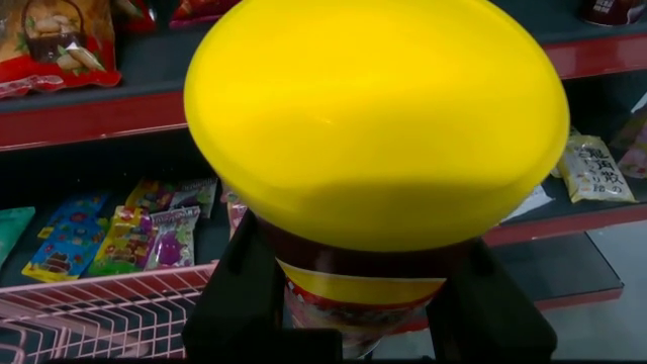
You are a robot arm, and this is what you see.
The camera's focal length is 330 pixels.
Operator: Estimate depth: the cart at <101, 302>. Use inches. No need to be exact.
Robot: 20 in
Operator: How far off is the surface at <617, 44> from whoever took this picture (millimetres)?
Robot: 371 mm
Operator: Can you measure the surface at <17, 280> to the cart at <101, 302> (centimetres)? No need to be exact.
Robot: 41 cm
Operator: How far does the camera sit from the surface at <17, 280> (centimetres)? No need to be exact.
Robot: 72 cm
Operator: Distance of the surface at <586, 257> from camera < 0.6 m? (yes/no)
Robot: No
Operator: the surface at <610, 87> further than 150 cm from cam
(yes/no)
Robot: No
